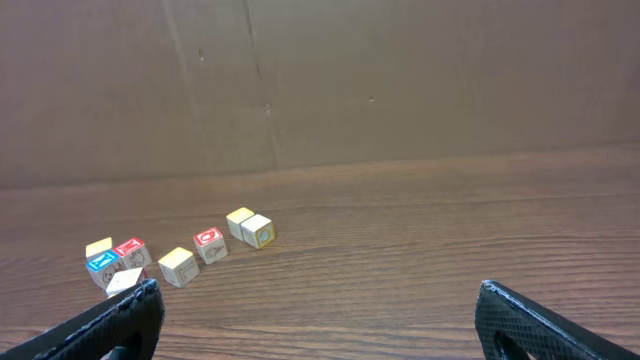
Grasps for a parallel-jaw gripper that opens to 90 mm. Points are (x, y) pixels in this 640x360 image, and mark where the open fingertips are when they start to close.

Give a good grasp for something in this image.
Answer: [[162, 287], [204, 265]]

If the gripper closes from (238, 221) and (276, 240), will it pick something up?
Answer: Yes

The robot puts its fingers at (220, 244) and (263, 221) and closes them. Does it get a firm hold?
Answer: No

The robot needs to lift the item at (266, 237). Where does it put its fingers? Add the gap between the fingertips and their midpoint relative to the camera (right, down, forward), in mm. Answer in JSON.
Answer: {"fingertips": [[225, 229], [281, 236]], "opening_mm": 88, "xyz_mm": [-88, 74, 443]}

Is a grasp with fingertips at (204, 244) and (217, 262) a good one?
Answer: Yes

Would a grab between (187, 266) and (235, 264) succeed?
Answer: No

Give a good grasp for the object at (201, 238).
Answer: [[191, 251], [237, 250]]

